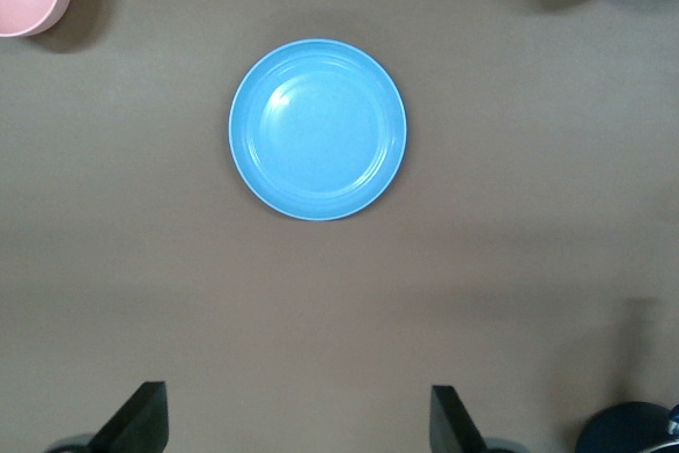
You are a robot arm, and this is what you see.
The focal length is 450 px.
- whats the distance gripper tips -> the blue plate at pixel (318, 123)
In m, please. Reply in plain English.
- That's about 0.394 m.
